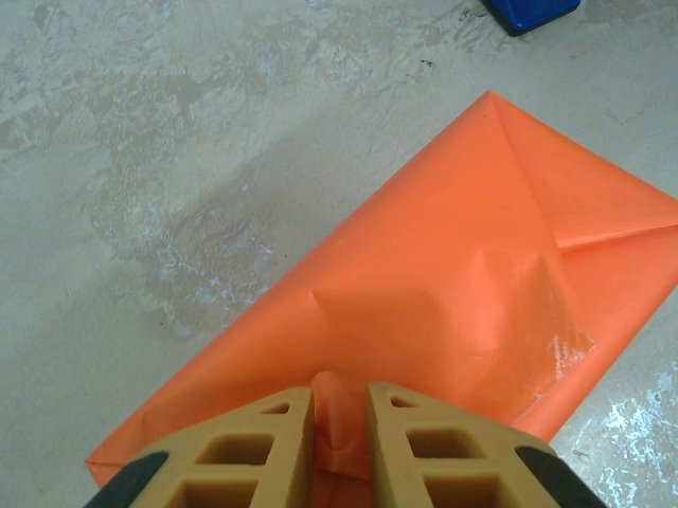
Figure out the distance from the fingertips to the paper at x=445, y=287. Give it in millimetres. Leave out the unit. 35
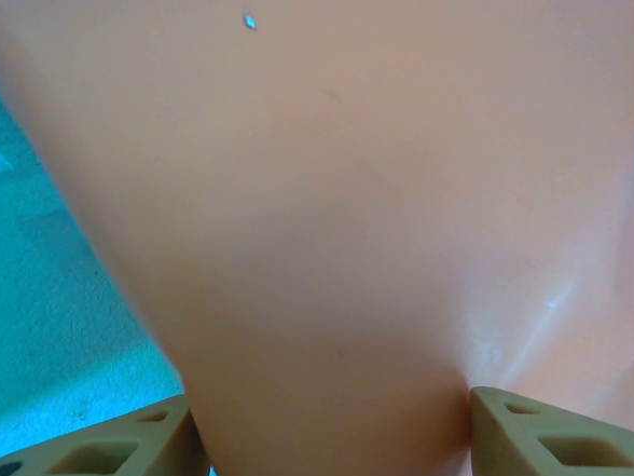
Figure out the distance from the fingertips to the paper at x=335, y=216. Give it in millimetres. Leave out the unit. 43
